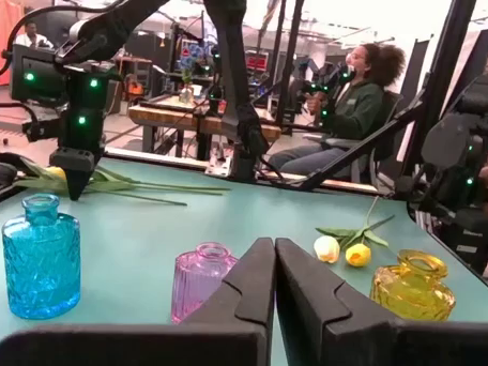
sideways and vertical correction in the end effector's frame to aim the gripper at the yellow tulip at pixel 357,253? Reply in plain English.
The gripper should go 14.8 centimeters to the right and 18.8 centimeters down.
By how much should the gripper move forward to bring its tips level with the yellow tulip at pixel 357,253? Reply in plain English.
33.7 centimeters more.
